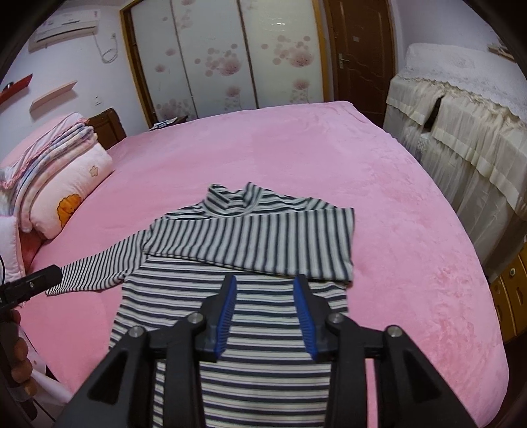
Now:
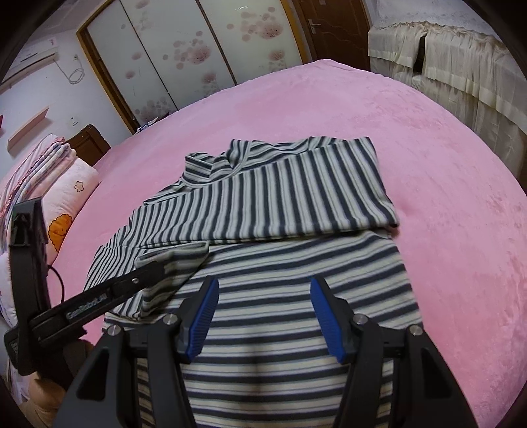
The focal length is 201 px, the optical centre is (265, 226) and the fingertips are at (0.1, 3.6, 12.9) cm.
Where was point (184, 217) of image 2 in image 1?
[202, 240]
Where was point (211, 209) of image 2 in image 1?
[225, 239]
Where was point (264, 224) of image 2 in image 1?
[263, 261]
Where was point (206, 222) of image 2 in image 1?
[219, 249]
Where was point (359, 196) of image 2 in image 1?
[331, 255]
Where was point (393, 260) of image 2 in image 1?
[341, 303]
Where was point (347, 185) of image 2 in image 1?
[325, 246]
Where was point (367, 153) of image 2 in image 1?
[347, 223]
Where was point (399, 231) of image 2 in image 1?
[352, 285]
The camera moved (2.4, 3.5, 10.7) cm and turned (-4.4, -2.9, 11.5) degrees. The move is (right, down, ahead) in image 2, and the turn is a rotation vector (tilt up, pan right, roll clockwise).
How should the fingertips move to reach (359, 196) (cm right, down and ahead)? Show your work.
In image 1: (331, 255)
Lens distortion: too large to triangulate
Estimated depth ~ 21.0 cm
Right of the camera ~ 10.8 cm
Down from the camera ~ -3.4 cm
Offset = (right, down, depth) - fingertips = (10.8, -3.4, 21.0) - (0.1, 3.6, 12.9) = (10.7, -7.0, 8.1) cm
Between the fingers? no
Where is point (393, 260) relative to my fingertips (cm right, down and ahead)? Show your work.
In image 1: (341, 303)
Lens distortion: too large to triangulate
Estimated depth ~ 15.7 cm
Right of the camera ~ 11.8 cm
Down from the camera ~ 3.2 cm
Offset = (right, down, depth) - fingertips = (11.8, 3.2, 15.7) - (0.1, 3.6, 12.9) = (11.7, -0.4, 2.8) cm
Between the fingers? no
